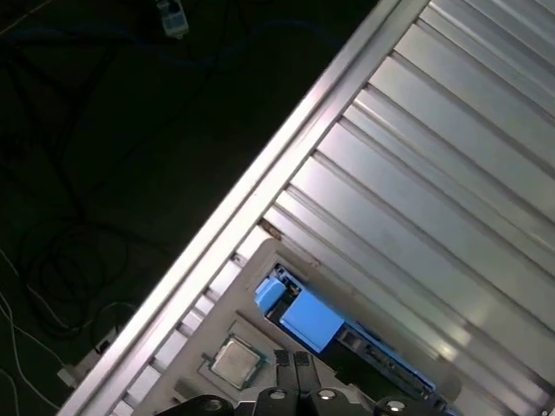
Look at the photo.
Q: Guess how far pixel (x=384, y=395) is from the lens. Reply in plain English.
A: Pixel (x=384, y=395) sits about 19.7 cm away.
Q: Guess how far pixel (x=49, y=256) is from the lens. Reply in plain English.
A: Pixel (x=49, y=256) sits about 116.0 cm away.
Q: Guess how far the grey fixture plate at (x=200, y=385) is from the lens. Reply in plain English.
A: The grey fixture plate at (x=200, y=385) sits about 33.3 cm away.
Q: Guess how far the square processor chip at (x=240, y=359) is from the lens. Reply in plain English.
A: The square processor chip at (x=240, y=359) sits about 32.9 cm away.
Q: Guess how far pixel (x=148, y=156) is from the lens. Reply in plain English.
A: Pixel (x=148, y=156) sits about 117.8 cm away.
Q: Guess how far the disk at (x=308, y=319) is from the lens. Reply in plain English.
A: The disk at (x=308, y=319) sits about 19.6 cm away.
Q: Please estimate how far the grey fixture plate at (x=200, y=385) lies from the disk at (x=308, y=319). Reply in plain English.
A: About 18.7 cm.
